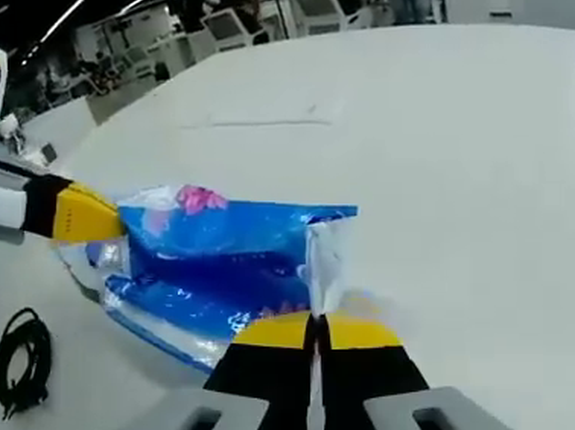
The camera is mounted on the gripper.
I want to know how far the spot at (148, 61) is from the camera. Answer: 4198 mm, roughly.
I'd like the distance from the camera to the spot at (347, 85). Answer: Maybe 472 mm.
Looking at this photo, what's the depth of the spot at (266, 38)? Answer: Roughly 2715 mm from the viewpoint.
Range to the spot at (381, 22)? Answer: 2413 mm from the camera.
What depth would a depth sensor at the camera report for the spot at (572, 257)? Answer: The depth is 150 mm.
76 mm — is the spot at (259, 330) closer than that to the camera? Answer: no
